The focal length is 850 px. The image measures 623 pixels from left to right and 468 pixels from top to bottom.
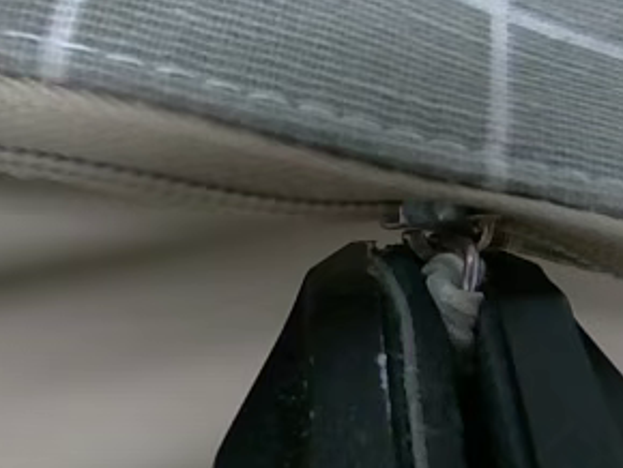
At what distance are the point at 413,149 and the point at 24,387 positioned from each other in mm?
68

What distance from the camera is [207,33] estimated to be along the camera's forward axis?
0.07 meters

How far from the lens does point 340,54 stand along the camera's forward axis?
0.07 meters

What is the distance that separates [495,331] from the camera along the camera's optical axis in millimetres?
70

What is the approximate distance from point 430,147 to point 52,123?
3.2 centimetres

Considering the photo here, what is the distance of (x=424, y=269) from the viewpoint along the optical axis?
74 mm

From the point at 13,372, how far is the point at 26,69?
2.30 inches

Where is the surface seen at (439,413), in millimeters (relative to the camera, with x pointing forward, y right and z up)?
(65, 10, -14)

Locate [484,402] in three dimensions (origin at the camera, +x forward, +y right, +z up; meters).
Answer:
(0.068, 0.014, -0.013)

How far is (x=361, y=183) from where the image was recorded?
0.249 ft

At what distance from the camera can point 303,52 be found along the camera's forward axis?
0.07m

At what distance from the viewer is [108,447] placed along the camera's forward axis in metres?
0.11

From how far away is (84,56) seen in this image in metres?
0.07

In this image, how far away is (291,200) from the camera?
0.08m

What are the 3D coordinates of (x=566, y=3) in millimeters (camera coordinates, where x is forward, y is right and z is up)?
(86, 26, 24)
